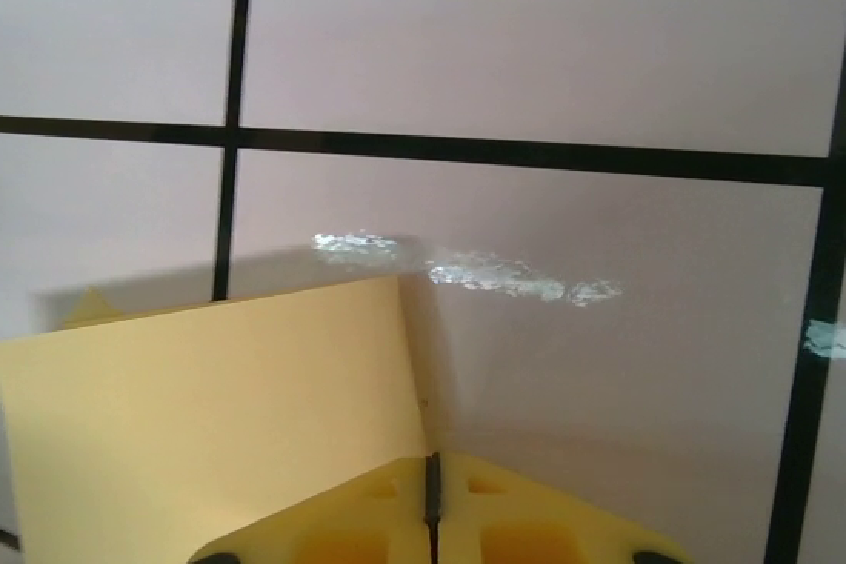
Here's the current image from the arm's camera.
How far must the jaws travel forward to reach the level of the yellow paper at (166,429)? 2.4 centimetres ahead.
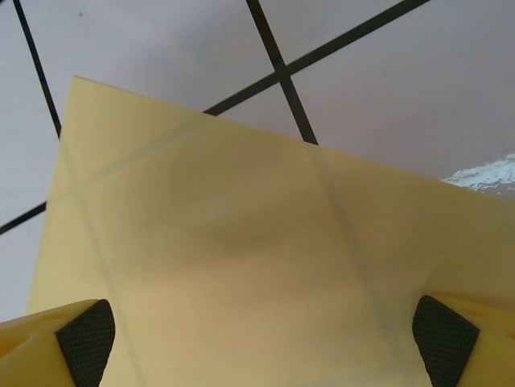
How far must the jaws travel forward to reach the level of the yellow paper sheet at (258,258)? 2.2 centimetres ahead.
